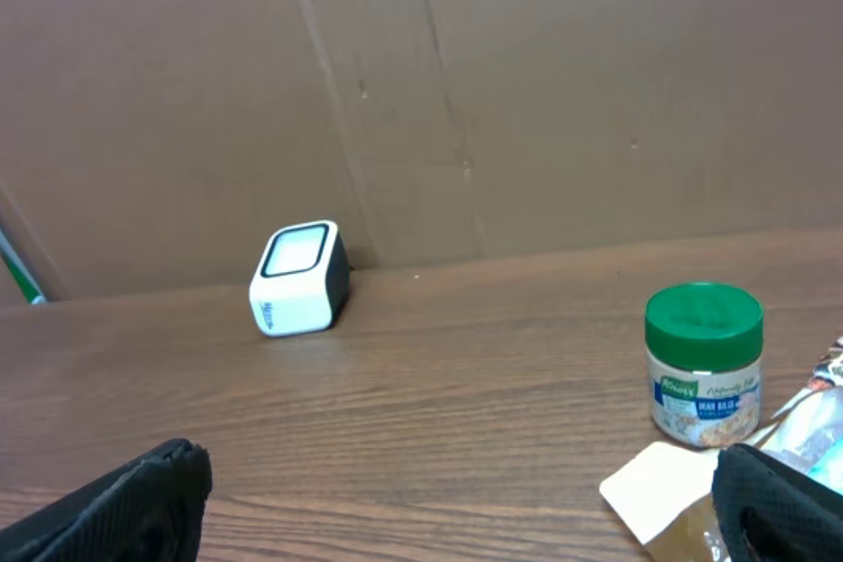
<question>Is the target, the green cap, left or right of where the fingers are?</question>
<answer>Right, I think.</answer>
